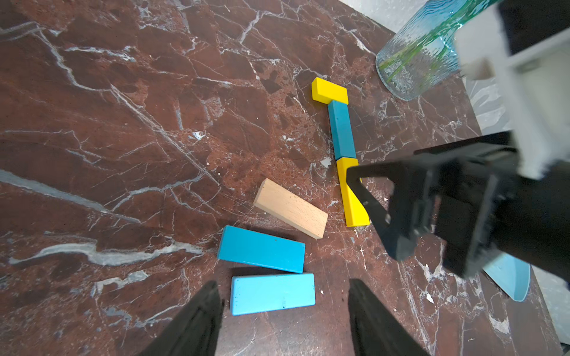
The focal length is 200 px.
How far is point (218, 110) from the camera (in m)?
0.243
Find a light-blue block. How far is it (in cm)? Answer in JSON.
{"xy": [260, 293], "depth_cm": 19.0}
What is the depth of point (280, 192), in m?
0.229
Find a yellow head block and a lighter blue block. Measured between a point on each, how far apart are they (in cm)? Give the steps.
Yellow head block: at (327, 92), depth ≈ 31.3 cm
Lighter blue block: at (343, 141), depth ≈ 29.7 cm
Gap across the image ≈ 7.8 cm
Depth gap = 31.3 − 29.7 = 1.6 cm
Total distance = √(gap across the image² + depth gap²) = √(7.8² + 1.6²) = 8.0 cm
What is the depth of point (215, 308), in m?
0.089
